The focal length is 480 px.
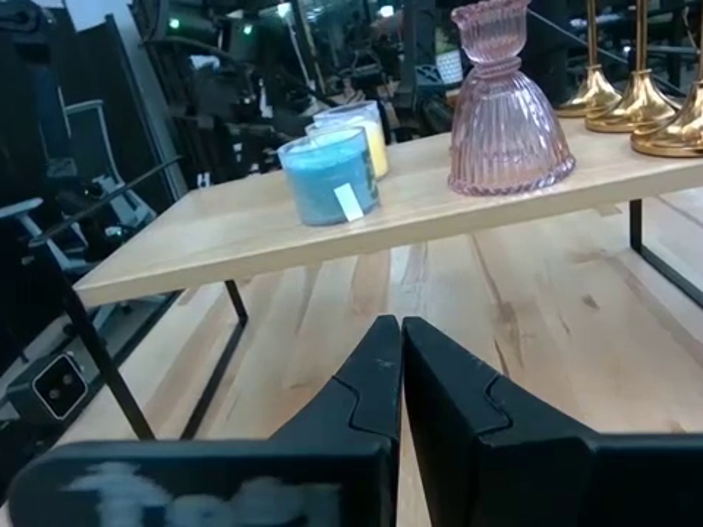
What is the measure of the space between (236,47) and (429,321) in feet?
1.405

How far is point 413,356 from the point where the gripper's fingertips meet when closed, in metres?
0.019

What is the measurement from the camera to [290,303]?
0.514 meters

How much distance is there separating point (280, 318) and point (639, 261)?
13.68 inches

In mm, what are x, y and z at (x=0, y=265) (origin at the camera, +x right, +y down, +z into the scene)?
(-1603, 10, 2188)

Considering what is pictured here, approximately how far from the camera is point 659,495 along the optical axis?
3.4cm

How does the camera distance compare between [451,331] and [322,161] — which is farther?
[451,331]

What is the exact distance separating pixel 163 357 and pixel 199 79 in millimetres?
380

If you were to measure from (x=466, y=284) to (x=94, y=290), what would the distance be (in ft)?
1.051

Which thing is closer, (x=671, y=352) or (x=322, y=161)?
(x=322, y=161)

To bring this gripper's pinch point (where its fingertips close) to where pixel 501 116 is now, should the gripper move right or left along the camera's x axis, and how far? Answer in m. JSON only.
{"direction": "right", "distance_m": 0.062}

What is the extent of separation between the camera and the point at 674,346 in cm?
31.6

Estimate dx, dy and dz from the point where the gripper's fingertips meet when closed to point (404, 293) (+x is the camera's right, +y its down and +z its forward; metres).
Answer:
(0.040, 0.011, 0.363)

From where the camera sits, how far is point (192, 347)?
1.566ft

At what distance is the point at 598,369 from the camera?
12.41 inches

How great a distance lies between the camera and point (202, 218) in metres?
0.346

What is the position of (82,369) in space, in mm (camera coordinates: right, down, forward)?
(-241, 95, 428)

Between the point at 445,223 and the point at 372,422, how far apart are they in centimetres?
18.7

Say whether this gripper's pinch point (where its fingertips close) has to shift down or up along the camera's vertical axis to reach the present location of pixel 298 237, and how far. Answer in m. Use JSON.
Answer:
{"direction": "up", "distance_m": 0.032}

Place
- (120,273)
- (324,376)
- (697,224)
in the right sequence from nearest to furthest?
(120,273)
(324,376)
(697,224)

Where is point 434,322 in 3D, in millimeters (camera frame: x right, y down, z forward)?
(73, 52, 415)

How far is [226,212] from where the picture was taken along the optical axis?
0.343 metres

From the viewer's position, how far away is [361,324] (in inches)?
17.39

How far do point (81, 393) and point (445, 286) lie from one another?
1.139 feet

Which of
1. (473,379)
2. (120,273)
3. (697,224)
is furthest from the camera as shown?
(697,224)

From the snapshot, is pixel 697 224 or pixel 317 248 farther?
pixel 697 224

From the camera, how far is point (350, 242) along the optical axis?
0.245 metres
